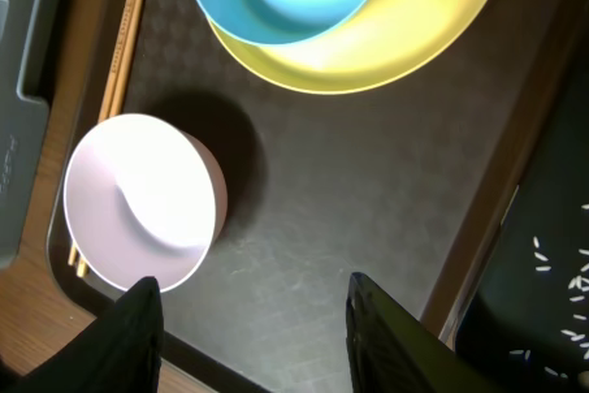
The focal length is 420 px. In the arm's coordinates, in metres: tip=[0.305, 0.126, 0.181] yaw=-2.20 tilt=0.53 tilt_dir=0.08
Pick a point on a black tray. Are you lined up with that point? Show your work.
Black tray: pixel (355, 167)
Going straight down, the gripper lands at: (353, 203)
Offset right in the picture: about 0.001 m
Offset up in the picture: about 0.023 m
Picture right, in the arm's axes = (cos(yaw), sin(yaw)) = (cos(-2.20), sin(-2.20)) = (-0.589, -0.808)
Picture up, in the arm's axes = (-sin(yaw), cos(yaw)) = (0.808, -0.589)
Move = offset right * picture right + offset up * picture up = 0.001 * (-0.589, -0.808) + 0.023 * (0.808, -0.589) = (0.018, -0.014) m
New position = tip + move = (0.305, 0.126) + (0.018, -0.014) = (0.323, 0.112) m
Distance to move = sqrt(0.018^2 + (-0.014)^2) = 0.023 m
Lined up (within 0.02 m)? 0.023 >= 0.02, so no
